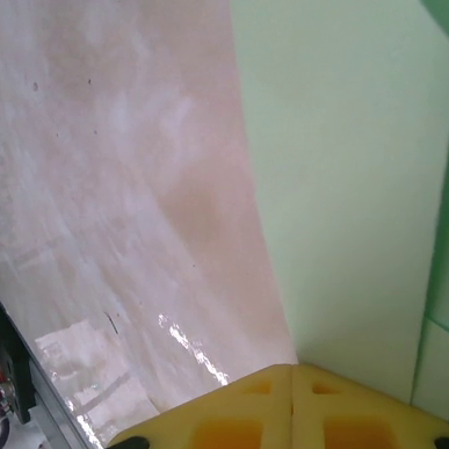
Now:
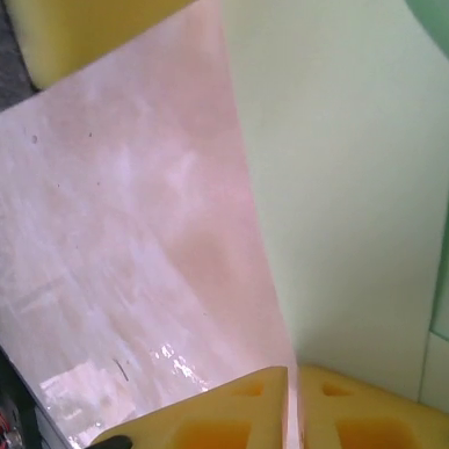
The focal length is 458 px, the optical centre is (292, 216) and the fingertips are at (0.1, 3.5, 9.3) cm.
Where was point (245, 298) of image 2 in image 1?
[233, 250]
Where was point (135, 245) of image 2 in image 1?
[129, 195]
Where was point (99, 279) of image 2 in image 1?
[93, 230]
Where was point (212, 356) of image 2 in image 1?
[199, 309]
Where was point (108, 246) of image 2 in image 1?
[103, 197]
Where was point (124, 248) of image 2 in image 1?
[119, 199]
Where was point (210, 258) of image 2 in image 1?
[201, 208]
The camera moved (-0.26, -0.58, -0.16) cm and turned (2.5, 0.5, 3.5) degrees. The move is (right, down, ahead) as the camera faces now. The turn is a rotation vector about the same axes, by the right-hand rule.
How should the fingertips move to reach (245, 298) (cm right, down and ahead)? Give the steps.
Same point in image 1: (233, 250)
Lens distortion: small
Without the rotation = (233, 250) rotated by (-2.5, -0.5, -3.5) degrees = (231, 274)
Parallax in y = 274 - 298 = -24 px
Pixels from centre = 274 - 216 = 58 px
Depth = (focal length × move down - pixels from centre × move ahead) / parallax = (458 × (-0.58) - 58 × (-0.16)) / (-24) = (-265.64 - (-9.28)) / (-24) = -256.36 / (-24) = 10.7 cm
Right of the camera = (x - centre x) × depth / focal length = (245 - 292) × 10.7 / 458 = -1.1 cm
Down from the camera = (y - centre y) × depth / focal length = (298 - 216) × 10.7 / 458 = 1.9 cm
Offset = (right, down, depth) - fingertips = (-1.1, 1.9, 10.7) - (0.1, 3.5, 9.3) = (-1.2, -1.6, 1.4) cm
Between the fingers? no
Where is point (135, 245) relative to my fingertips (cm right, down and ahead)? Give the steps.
Same point in image 1: (129, 195)
Lens distortion: small
Without the rotation = (129, 195) rotated by (-2.5, -0.5, -3.5) degrees = (124, 225)
Parallax in y = 225 - 245 = -20 px
Pixels from centre = 225 - 216 = 9 px
Depth = (focal length × move down - pixels from centre × move ahead) / parallax = (458 × (-0.58) - 9 × (-0.16)) / (-20) = (-265.64 - (-1.44)) / (-20) = -264.2 / (-20) = 13.2 cm
Right of the camera = (x - centre x) × depth / focal length = (135 - 292) × 13.2 / 458 = -4.5 cm
Down from the camera = (y - centre y) × depth / focal length = (245 - 216) × 13.2 / 458 = 0.8 cm
Offset = (right, down, depth) - fingertips = (-4.5, 0.8, 13.2) - (0.1, 3.5, 9.3) = (-4.6, -2.7, 3.9) cm
Between the fingers? no
